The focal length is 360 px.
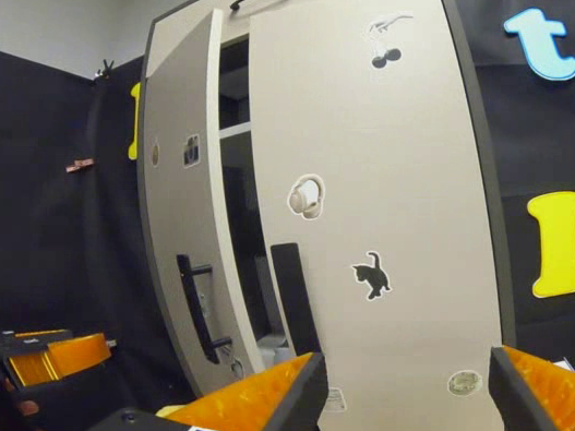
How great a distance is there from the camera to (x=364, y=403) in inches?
16.28

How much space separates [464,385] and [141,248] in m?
1.14

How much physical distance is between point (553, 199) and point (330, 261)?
76.0 centimetres

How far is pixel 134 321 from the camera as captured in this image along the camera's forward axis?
1.21m

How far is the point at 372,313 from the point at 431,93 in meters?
0.31

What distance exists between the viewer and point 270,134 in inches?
17.20

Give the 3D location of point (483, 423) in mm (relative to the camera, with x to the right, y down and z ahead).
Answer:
(242, 346, 355)

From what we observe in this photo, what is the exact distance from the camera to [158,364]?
3.897 ft

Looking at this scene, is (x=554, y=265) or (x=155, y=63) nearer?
(x=155, y=63)

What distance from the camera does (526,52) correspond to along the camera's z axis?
2.459ft

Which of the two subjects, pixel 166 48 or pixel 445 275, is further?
pixel 166 48

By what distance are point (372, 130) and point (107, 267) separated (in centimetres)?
124.1

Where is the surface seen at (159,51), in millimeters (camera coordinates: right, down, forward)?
(-265, -328, 563)

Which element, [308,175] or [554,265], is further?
[554,265]

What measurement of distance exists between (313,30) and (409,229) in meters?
0.33

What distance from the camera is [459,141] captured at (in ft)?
1.17

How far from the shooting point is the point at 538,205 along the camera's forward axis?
2.544ft

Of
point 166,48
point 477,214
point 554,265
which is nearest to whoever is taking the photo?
point 477,214

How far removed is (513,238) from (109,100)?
1653mm

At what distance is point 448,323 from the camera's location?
370 millimetres

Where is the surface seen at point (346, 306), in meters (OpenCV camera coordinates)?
(0.067, 0.126, 0.411)

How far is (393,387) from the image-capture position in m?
0.40

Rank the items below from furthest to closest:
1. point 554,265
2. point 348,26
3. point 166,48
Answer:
point 554,265
point 166,48
point 348,26
